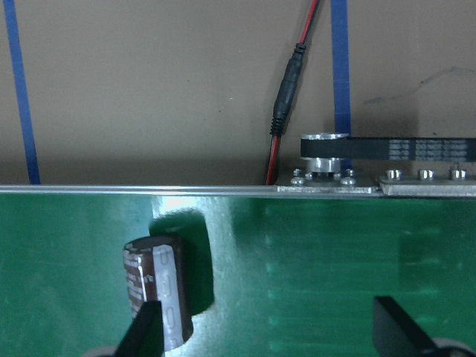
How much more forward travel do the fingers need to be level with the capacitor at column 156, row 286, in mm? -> About 23 mm
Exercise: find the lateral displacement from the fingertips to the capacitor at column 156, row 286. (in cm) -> 5.6 cm left
